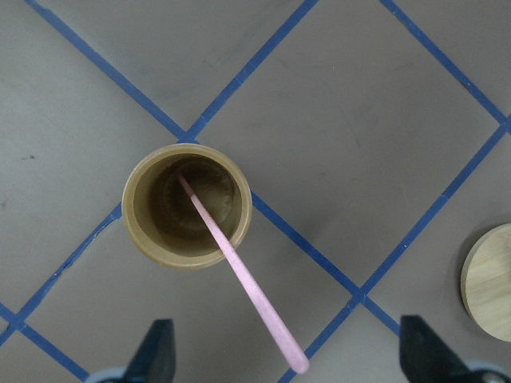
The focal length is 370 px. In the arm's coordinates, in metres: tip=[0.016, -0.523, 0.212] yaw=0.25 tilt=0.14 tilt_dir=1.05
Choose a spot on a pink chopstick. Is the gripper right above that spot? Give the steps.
Pink chopstick: at (240, 267)
Going straight down, the gripper lands at: (278, 312)
Offset right in the picture ≈ -0.016 m
Offset up in the picture ≈ 0.015 m
Picture right, in the arm's axes = (cos(yaw), sin(yaw)) = (cos(0.25), sin(0.25)) = (0.969, 0.247)
Picture up, in the arm's axes = (-sin(yaw), cos(yaw)) = (-0.247, 0.969)
Move = offset right × picture right + offset up × picture up = -0.016 × (0.969, 0.247) + 0.015 × (-0.247, 0.969) = (-0.019, 0.011) m
Target = tip + move = (0.016, -0.523) + (-0.019, 0.011) = (-0.003, -0.512) m
Distance to move = √((-0.019)² + 0.011²) = 0.022 m
Lined up (within 0.02 m)? 0.022 ≥ 0.02, so no
